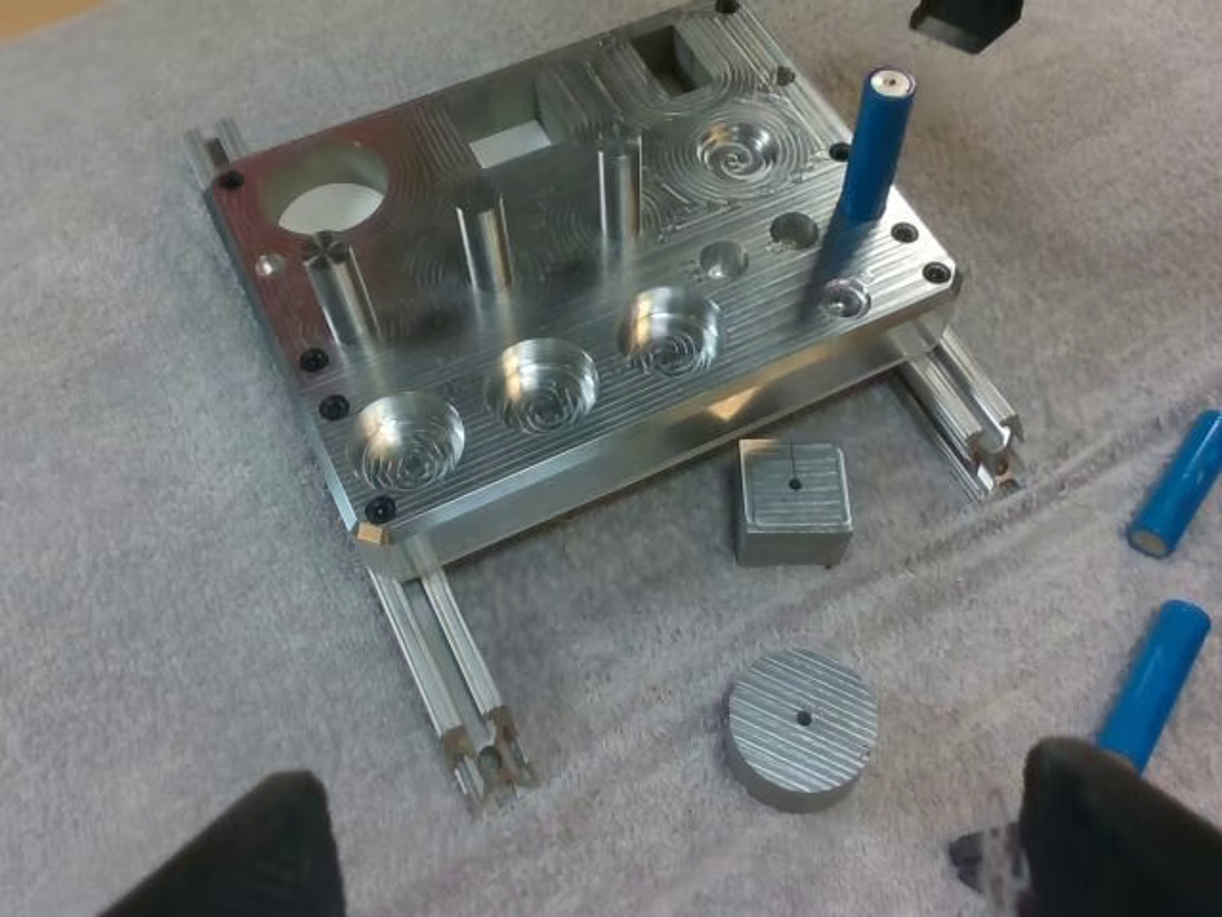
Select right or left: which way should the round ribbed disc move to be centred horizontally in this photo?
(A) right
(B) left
(B)
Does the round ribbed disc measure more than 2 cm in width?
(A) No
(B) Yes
(B)
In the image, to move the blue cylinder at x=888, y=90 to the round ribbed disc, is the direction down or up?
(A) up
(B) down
(B)
